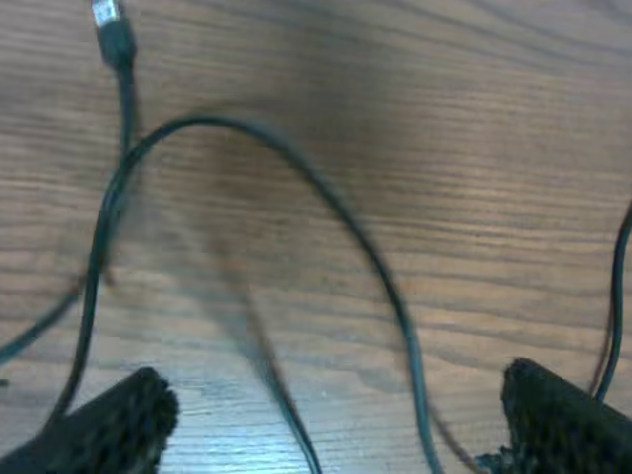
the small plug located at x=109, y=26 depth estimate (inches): 9
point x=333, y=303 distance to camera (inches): 9
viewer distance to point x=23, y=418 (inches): 8
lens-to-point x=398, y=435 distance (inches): 9
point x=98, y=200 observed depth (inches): 8
